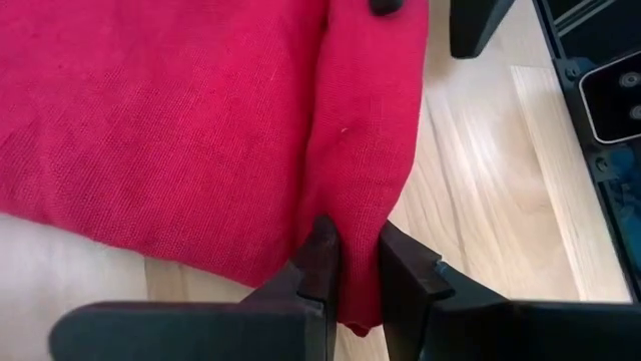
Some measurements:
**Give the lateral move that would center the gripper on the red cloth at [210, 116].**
5 cm to the left, approximately.

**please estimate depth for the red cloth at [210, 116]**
Around 10 cm.

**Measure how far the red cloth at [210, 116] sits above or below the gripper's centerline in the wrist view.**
Jog 4 cm up.

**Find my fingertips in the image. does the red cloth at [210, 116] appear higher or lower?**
The red cloth at [210, 116] is higher in the image.

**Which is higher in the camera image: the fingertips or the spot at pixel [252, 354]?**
In the camera image, the fingertips appear higher than the spot at pixel [252, 354].

